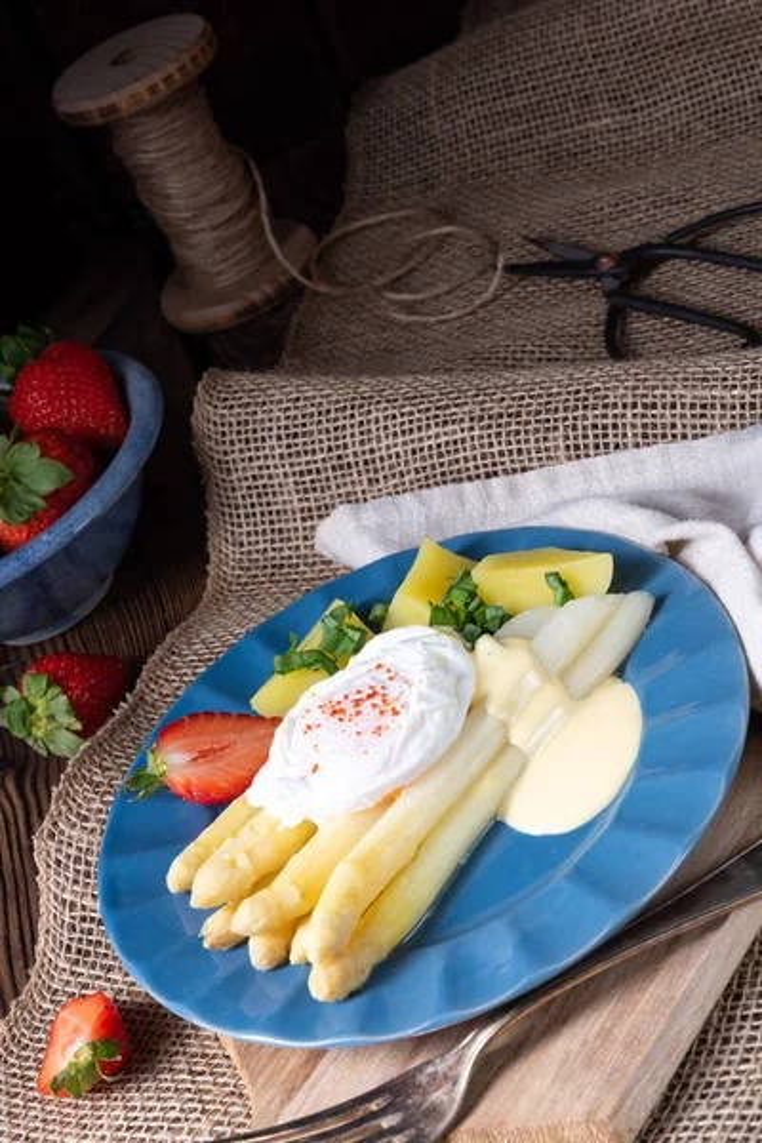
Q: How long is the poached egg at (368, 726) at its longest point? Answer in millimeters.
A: 91
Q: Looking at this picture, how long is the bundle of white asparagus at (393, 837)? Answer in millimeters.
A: 198
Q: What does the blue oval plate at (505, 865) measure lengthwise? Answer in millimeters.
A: 232
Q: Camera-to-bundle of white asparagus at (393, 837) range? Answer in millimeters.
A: 721
